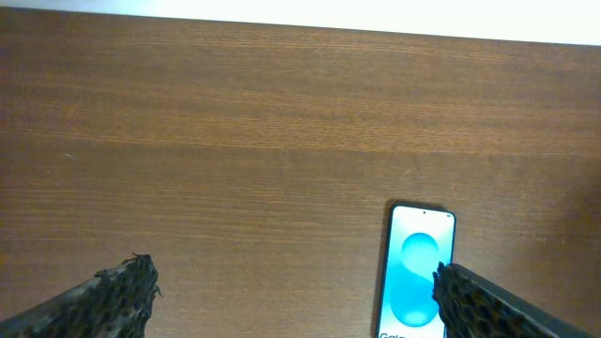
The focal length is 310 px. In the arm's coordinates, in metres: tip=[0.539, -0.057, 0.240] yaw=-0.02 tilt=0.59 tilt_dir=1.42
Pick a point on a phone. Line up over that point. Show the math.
Phone: at (420, 226)
Spot straight below the gripper: (280, 228)
Error right in the picture ≈ 0.158 m
Error up in the picture ≈ 0.003 m
Picture right, in the arm's axes = (cos(yaw), sin(yaw)) = (cos(-0.02), sin(-0.02)) = (1.000, -0.020)
Picture up, in the arm's axes = (-sin(yaw), cos(yaw)) = (0.020, 1.000)
Move = error right * picture right + error up * picture up = 0.158 * (1.000, -0.020) + 0.003 * (0.020, 1.000) = (0.158, 0.000) m
Goal = tip + move = (0.539, -0.057) + (0.158, 0.000) = (0.697, -0.057) m
Length of the move = sqrt(0.158^2 + 0.000^2) = 0.158 m
Already lined up (within 0.02 m)? 0.158 >= 0.02, so no
